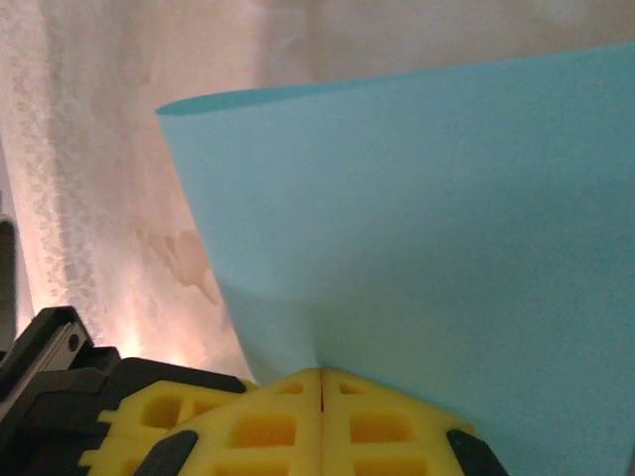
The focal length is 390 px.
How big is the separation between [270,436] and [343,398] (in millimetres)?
16

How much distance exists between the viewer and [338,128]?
2.80 inches

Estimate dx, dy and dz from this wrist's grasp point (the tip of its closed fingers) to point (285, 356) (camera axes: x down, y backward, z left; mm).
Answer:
(-5, -11, 9)

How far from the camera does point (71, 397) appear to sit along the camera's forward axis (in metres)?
0.105

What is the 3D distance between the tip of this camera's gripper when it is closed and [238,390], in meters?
0.038

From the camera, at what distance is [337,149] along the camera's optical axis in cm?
7.2

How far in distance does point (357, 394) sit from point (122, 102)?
0.574 feet

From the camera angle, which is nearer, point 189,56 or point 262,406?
point 262,406

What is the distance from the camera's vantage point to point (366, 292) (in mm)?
77

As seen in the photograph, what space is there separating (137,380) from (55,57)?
0.244 metres

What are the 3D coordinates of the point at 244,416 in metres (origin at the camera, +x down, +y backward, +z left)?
(0.032, -0.070, 0.013)

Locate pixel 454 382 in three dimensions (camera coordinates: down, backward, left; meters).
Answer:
(0.025, -0.071, -0.025)

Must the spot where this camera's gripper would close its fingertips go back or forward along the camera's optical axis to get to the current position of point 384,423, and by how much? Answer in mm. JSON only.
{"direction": "back", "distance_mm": 21}

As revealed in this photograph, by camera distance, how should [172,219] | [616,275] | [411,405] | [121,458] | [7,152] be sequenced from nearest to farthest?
[616,275] < [411,405] < [121,458] < [172,219] < [7,152]

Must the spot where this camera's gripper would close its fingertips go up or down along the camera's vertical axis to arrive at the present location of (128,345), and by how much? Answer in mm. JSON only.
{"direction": "down", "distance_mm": 32}

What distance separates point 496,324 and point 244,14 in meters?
0.102

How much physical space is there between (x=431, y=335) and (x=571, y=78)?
0.045 meters

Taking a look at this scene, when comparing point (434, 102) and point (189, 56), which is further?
point (189, 56)

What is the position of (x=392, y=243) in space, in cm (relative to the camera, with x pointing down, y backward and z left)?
(0.0, -7.0, -1.3)

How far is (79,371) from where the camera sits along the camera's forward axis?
112 mm

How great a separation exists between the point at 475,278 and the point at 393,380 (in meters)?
0.029

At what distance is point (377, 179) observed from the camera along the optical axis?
68 millimetres

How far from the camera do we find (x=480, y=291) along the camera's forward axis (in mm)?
63

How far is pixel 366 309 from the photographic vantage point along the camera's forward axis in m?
0.079

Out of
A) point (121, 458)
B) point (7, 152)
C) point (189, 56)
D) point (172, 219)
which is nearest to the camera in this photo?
point (121, 458)

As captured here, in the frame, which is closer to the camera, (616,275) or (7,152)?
(616,275)

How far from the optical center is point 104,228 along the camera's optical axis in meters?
0.242
